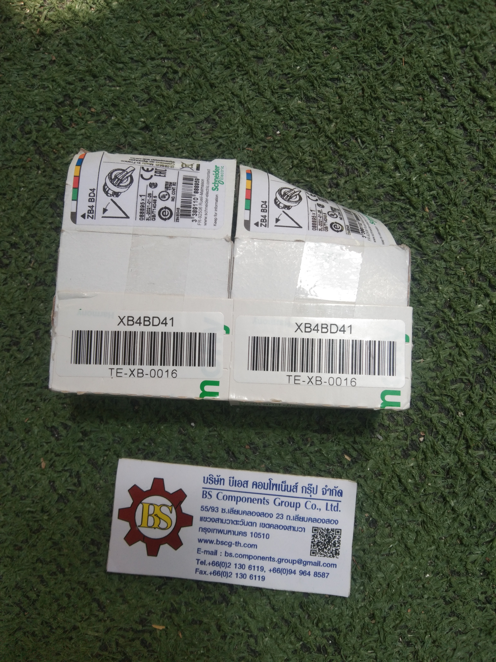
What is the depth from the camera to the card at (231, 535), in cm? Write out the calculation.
Opposite edges: (113, 514), (353, 538)
Real size parallel to the image plane ≈ 9.0 cm
Size in pixels = sqrt((353 - 113)^2 + (538 - 514)^2) = 241 px
Focal length ≈ 570 px
Depth = focal length * real size / size in pixels = 570 * 9.0 / 241 = 21.3 cm
